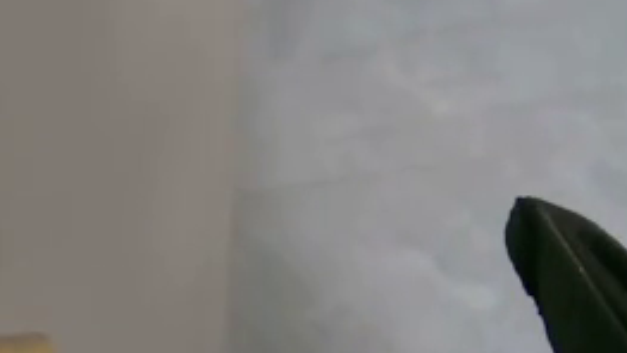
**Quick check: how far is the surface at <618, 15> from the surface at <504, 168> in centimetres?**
18.0

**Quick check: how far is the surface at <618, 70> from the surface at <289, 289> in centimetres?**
37.5

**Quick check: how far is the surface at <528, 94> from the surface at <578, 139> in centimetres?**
6.3

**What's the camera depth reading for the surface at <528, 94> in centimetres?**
81.8

